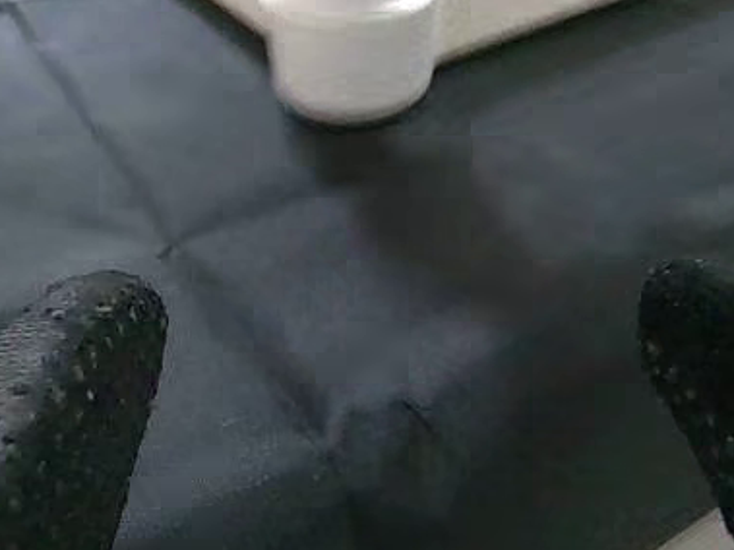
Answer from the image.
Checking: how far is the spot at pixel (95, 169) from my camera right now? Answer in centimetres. 22.1 cm
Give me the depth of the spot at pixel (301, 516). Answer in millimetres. 148 mm
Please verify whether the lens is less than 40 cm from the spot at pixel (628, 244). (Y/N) Y
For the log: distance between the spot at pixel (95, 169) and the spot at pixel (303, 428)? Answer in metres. 0.110 m
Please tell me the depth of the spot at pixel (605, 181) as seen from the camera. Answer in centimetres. 21.1 cm
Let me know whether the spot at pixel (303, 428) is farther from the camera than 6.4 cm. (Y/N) Y
